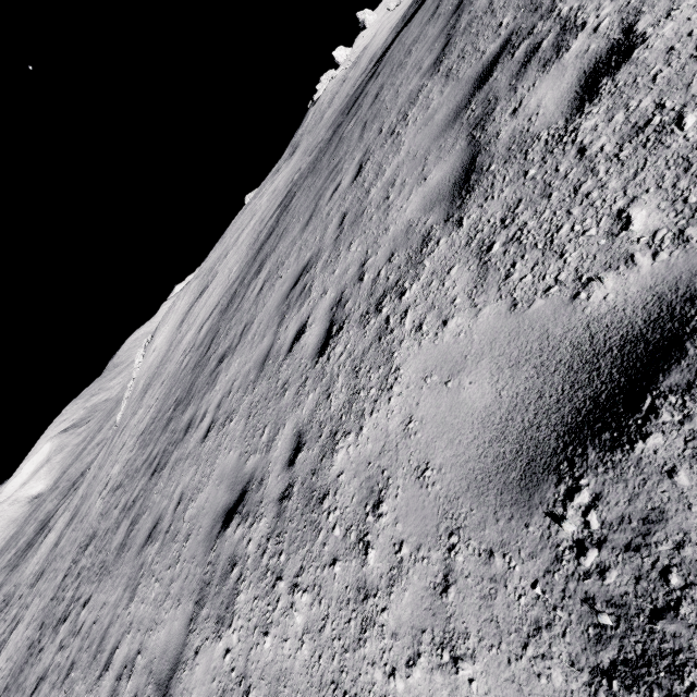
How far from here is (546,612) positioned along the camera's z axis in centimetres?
137

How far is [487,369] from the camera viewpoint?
2107mm

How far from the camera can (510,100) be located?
128 inches

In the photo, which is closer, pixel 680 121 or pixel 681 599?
pixel 681 599

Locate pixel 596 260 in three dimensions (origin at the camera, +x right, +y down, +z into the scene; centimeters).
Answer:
(132, -47, 186)

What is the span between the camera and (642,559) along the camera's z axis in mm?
1223

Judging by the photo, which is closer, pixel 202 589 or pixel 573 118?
pixel 573 118

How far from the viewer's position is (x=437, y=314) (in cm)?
272

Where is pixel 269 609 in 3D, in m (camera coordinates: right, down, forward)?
(-0.63, 2.07, 2.77)

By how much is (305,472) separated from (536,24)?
501cm

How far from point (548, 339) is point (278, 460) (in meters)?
2.98

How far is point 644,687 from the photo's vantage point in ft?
3.59

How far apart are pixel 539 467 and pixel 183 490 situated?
6.56m

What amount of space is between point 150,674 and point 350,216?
6.64 meters

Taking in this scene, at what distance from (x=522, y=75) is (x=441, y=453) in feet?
11.8

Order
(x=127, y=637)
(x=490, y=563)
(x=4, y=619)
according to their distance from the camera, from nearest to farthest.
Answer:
(x=490, y=563) < (x=127, y=637) < (x=4, y=619)

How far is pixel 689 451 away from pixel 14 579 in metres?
63.5

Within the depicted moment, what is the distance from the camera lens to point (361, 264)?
4.44m

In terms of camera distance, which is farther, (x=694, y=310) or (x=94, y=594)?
(x=94, y=594)

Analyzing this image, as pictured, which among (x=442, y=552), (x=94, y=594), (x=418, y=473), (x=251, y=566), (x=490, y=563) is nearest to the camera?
(x=490, y=563)

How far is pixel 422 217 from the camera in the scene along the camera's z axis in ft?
12.0

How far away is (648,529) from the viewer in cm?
124

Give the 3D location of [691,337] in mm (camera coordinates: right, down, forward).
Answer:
(1364, -46, 1388)
